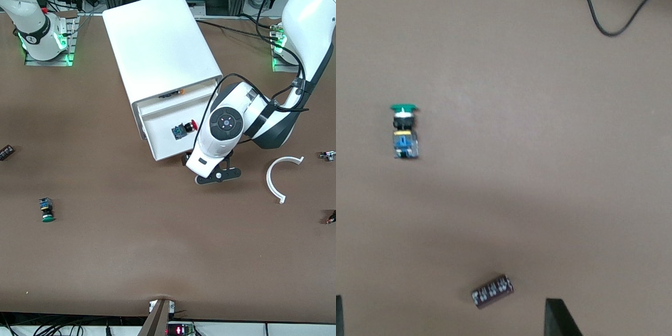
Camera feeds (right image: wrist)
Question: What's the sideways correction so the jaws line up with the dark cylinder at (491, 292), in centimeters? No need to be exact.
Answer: Should be 5 cm right.

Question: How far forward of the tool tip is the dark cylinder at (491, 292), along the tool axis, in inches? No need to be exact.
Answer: Something like 14 in.

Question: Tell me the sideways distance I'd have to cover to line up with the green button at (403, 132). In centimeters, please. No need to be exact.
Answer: Just about 8 cm left.

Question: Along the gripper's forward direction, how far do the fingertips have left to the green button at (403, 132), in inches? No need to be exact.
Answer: Roughly 14 in ahead of the tips.

